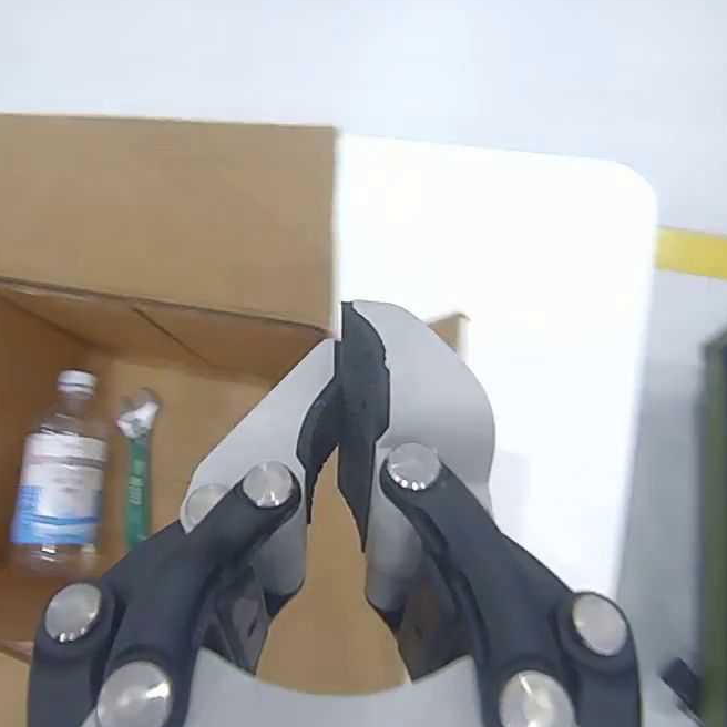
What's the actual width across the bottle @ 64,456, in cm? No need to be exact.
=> 6
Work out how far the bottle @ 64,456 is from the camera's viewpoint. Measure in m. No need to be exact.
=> 0.46
